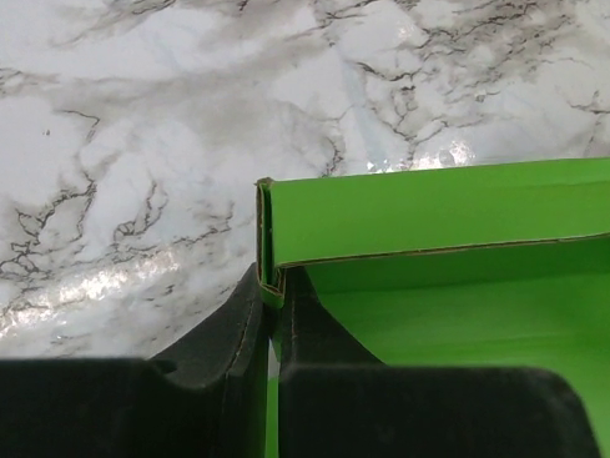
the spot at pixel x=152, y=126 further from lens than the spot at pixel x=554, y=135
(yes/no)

no

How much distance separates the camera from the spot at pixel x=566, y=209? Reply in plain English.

It's 0.104 meters away.

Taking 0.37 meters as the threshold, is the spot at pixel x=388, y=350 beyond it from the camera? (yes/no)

no

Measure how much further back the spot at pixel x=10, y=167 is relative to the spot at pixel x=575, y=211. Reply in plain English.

About 0.084 meters.

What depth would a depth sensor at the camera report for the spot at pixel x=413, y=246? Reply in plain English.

Approximately 0.099 meters.

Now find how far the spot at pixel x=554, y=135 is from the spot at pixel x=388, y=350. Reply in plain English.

About 0.146 meters apart.

